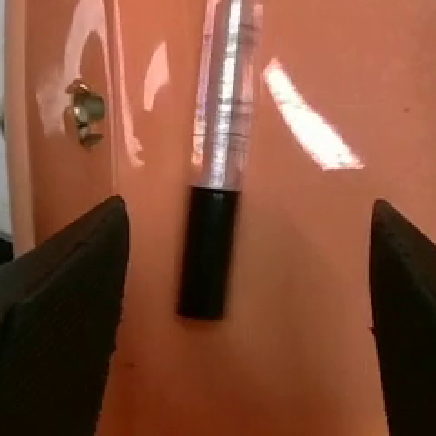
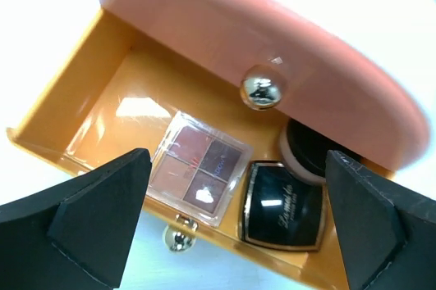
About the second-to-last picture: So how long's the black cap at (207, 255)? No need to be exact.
It's 0.03m long.

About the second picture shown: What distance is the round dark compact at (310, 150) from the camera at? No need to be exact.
I'd say 0.23m.

